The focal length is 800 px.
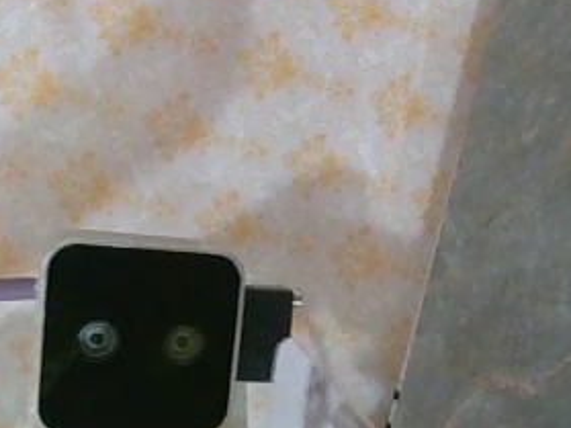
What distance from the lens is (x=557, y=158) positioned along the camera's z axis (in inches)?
19.39

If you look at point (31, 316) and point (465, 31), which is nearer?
point (31, 316)

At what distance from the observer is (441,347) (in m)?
0.588

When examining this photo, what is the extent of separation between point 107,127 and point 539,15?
0.350m

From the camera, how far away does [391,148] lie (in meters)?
0.726

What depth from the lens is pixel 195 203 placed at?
2.280ft

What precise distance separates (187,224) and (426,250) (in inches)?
8.63

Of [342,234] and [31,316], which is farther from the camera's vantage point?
[342,234]

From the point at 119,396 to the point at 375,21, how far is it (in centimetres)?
59.6

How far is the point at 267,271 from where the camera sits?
2.324 ft

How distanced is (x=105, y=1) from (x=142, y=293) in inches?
21.66

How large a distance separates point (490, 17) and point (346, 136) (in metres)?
0.160

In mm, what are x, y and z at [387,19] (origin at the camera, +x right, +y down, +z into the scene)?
(91, -170, 721)

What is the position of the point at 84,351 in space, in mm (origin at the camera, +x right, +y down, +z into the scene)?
(-42, 29, 170)

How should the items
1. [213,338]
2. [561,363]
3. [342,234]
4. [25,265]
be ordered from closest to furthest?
[213,338]
[561,363]
[25,265]
[342,234]

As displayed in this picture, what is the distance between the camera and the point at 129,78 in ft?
2.236

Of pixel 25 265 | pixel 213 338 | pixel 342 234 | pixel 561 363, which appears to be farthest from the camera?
pixel 342 234

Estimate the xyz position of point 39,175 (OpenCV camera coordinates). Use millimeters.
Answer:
(-199, -30, 670)

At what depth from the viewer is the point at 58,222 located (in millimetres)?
674

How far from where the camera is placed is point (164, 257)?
17.3 centimetres

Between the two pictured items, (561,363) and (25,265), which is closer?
(561,363)

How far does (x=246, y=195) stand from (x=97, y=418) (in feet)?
1.754

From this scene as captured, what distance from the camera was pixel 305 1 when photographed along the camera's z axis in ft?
2.321
